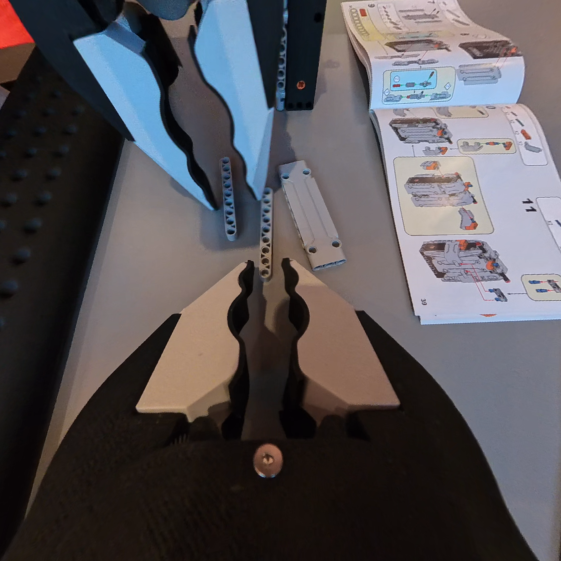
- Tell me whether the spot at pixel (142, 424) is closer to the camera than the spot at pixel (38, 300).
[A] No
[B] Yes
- [B]
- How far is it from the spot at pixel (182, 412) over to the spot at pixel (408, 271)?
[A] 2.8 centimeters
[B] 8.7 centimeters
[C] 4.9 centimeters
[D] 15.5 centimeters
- [D]
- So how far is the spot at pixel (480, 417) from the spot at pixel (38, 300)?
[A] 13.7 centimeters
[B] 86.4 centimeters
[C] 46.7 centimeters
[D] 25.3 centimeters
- [D]
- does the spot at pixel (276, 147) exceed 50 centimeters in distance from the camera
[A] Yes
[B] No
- [B]
